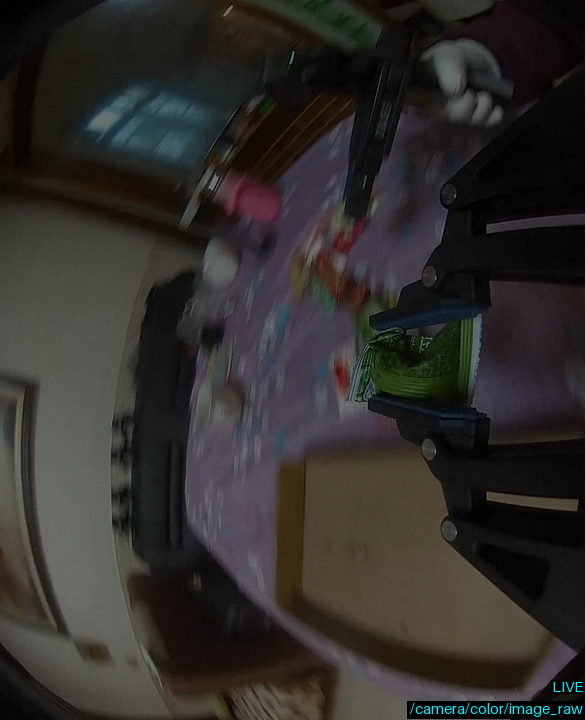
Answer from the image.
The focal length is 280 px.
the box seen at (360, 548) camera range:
8.7 in.
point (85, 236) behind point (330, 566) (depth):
40.9 in.
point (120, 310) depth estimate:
55.7 in.
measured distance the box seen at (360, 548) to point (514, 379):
8.0 in.
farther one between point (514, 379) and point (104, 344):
Point (104, 344).
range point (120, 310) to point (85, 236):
25.5 in.
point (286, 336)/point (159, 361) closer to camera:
Point (286, 336).
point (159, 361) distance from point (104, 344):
16.4 in.
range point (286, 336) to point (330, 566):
12.2 in.
